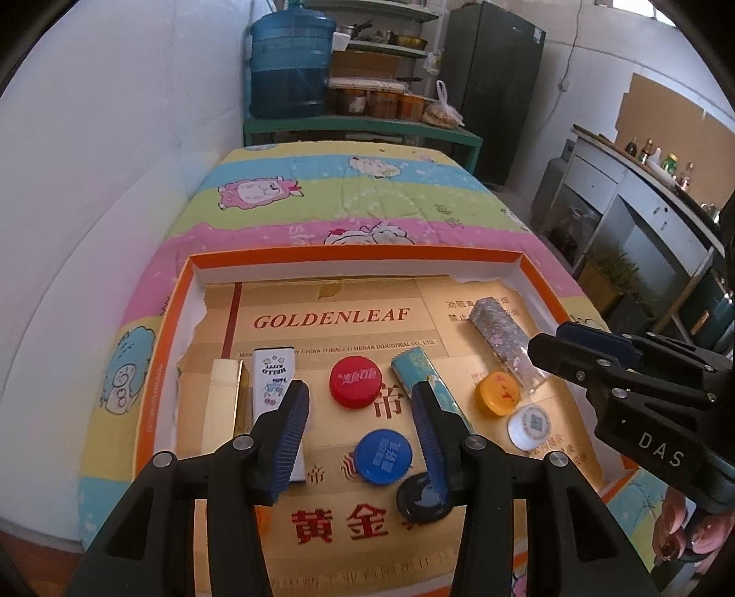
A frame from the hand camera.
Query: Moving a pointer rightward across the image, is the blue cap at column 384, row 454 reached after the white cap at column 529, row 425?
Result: No
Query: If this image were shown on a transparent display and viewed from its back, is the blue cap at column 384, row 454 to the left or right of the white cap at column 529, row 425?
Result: Right
